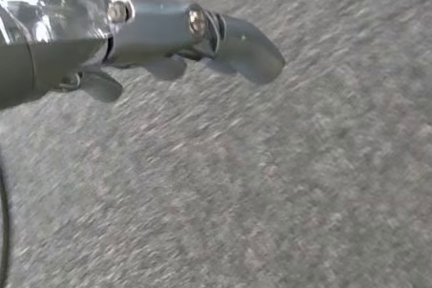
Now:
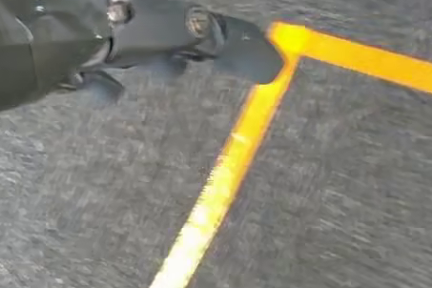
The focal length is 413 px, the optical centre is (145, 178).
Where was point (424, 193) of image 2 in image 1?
[431, 154]
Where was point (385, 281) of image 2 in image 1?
[393, 245]
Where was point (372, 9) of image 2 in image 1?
out of view
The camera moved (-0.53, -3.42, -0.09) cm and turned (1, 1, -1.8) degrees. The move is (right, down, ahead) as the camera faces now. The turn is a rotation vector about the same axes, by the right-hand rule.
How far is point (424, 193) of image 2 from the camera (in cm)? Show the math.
Same point in image 1: (431, 154)
Lens distortion: small
With the camera's turn undone = (431, 154) rotated by (-1, -1, 1.8) degrees = (421, 170)
Shift in y = 170 - 193 = -23 px
Pixels from centre = 170 - 178 = -8 px
Depth = (focal length × move down - pixels from centre × move ahead) / shift = (413 × (-3.42) - (-8) × (-0.09)) / (-23) = (-1412.46 - 0.72) / (-23) = -1413.18 / (-23) = 61.4 cm
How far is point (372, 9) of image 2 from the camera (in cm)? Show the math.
Same point in image 1: out of view, so can't triangulate
Estimated depth ≈ 69.9 cm
